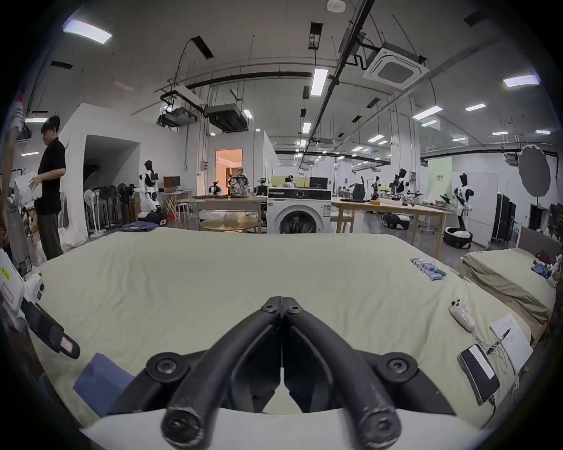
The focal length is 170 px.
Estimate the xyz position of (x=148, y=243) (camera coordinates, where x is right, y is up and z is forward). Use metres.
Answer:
(-0.735, -0.100, 0.732)

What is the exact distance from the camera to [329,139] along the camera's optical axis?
25.249 feet

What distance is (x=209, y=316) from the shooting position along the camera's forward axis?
34.0 cm

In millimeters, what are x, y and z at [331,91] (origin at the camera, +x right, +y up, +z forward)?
(1369, 3638, 3444)

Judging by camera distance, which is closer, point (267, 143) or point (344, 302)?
point (344, 302)

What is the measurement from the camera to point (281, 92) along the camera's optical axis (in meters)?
5.86

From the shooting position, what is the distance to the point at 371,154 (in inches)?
293.99

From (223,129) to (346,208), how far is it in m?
6.04

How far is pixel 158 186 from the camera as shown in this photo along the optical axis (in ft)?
14.60

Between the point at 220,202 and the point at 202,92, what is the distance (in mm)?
6093

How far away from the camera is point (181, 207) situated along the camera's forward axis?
14.233 feet

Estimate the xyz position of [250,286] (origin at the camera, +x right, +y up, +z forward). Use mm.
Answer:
(-95, -187, 481)

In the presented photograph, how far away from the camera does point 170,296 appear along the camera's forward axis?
379 millimetres

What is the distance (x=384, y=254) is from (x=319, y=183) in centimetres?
769.4

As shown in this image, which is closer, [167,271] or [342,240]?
[167,271]

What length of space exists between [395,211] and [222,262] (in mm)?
1671

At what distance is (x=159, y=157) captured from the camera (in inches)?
169.81

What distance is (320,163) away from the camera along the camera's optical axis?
7961mm

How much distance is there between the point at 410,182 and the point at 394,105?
3.26 meters

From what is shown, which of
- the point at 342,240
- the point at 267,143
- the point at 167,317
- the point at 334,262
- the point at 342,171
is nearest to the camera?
the point at 167,317

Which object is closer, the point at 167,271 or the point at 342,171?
the point at 167,271

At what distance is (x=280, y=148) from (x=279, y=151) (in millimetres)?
339

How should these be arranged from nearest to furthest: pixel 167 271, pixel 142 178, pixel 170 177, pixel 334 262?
1. pixel 167 271
2. pixel 334 262
3. pixel 142 178
4. pixel 170 177
